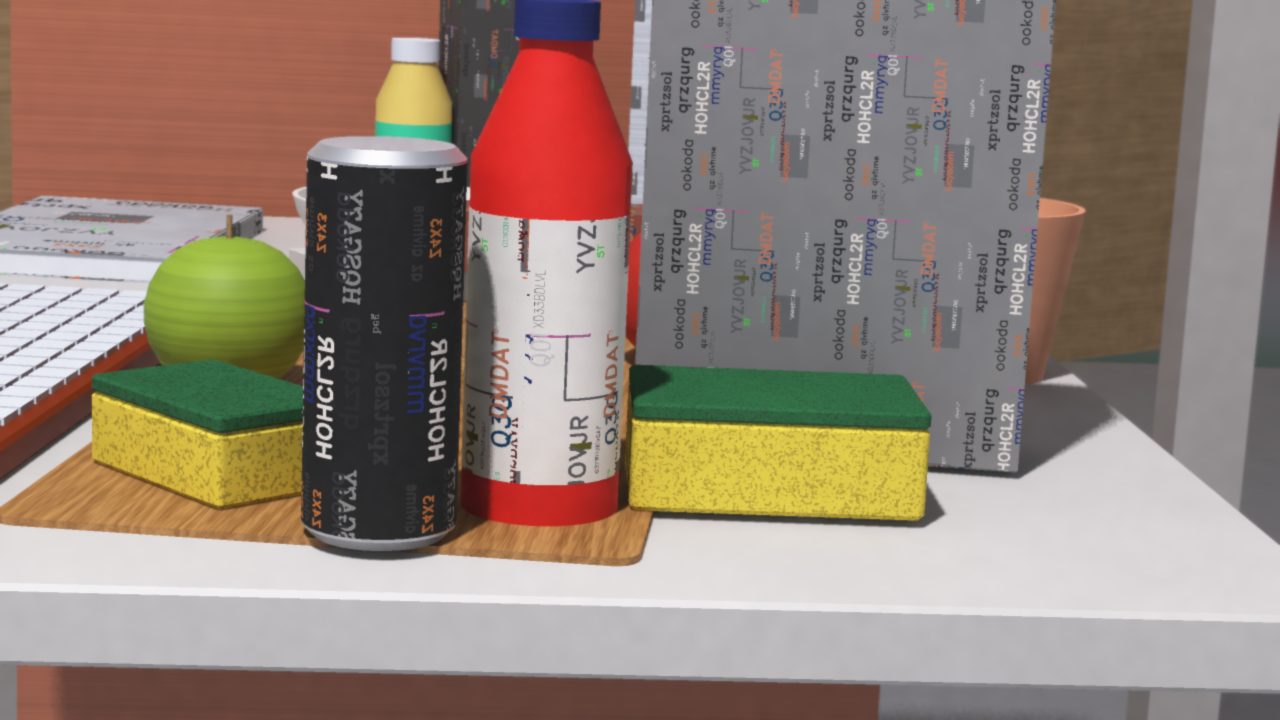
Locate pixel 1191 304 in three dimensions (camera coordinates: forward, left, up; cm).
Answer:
(224.4, -54.8, 5.5)

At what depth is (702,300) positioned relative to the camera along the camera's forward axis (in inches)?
35.59

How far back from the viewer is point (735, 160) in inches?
35.11

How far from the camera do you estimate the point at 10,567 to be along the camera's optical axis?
0.728 m

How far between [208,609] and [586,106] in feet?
0.699

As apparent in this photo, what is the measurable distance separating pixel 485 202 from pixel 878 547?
0.184 meters

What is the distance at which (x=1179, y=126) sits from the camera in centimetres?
588.1

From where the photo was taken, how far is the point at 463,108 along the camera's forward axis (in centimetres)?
142.3

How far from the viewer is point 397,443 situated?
745 mm

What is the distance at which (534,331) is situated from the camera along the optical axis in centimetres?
78.0

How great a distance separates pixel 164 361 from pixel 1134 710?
162.9cm

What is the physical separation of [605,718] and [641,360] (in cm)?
81.4

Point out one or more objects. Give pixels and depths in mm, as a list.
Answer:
- sponge (775, 443): 815 mm
- bottle (547, 283): 777 mm

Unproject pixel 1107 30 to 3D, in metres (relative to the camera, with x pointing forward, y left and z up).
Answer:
(5.640, -1.168, 0.823)

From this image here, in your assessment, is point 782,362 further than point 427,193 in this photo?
Yes

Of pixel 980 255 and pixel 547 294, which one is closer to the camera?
pixel 547 294

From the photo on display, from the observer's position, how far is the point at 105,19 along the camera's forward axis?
155.6 cm
